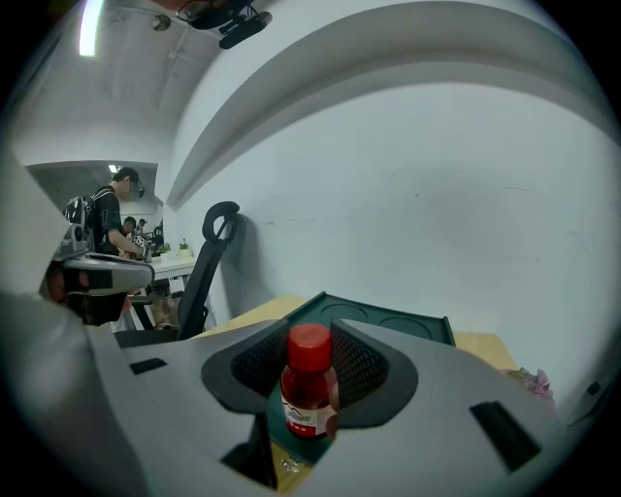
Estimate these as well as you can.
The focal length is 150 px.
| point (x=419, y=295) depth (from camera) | 27 cm |
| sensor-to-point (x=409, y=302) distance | 28 cm |
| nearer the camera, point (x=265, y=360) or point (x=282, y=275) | point (x=265, y=360) |
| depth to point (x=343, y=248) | 36 cm |
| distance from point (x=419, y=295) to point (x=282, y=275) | 40 cm |
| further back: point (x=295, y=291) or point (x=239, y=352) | point (x=295, y=291) |
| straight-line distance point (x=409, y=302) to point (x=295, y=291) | 33 cm |
